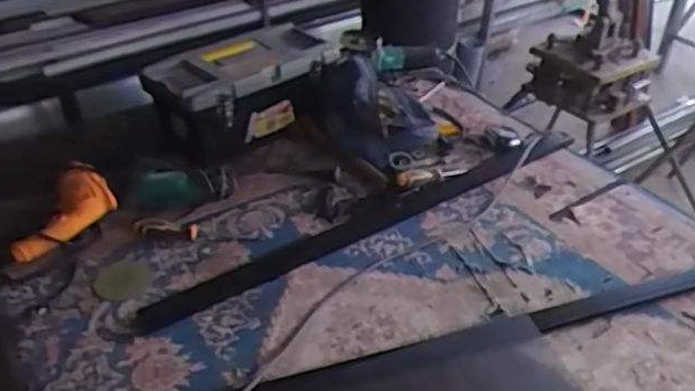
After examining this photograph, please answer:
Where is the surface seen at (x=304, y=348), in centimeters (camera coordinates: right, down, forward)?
(-6.7, 23.9, 103.8)

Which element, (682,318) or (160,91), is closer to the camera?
(682,318)

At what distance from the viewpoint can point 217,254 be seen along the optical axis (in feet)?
4.016

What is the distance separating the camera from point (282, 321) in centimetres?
109.0

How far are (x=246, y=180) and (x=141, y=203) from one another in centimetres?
21.7

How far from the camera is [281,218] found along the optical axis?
4.330ft

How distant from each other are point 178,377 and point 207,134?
58.9 cm

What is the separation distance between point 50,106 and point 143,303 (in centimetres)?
147.3

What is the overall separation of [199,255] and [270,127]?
385 millimetres

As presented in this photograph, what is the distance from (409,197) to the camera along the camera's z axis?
1.356 meters

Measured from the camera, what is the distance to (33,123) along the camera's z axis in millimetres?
2302

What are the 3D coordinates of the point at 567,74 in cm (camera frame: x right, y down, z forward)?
(79.6, -43.8, 240.4)

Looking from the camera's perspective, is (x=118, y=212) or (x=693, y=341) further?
(x=118, y=212)

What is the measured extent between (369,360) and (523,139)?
731mm

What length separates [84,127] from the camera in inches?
65.18

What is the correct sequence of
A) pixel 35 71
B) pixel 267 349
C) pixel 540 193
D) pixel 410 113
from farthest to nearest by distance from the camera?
pixel 35 71 > pixel 410 113 > pixel 540 193 > pixel 267 349

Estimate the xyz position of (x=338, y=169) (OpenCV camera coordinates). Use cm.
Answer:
(-1.9, -5.5, 141.2)

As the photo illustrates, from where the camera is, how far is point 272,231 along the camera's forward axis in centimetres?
127.7

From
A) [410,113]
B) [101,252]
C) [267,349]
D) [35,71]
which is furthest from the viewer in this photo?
[35,71]

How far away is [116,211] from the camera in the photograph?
1281 millimetres

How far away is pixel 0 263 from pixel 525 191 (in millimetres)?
1007

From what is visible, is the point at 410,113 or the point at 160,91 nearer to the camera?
the point at 160,91

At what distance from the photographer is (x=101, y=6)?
7.050 feet
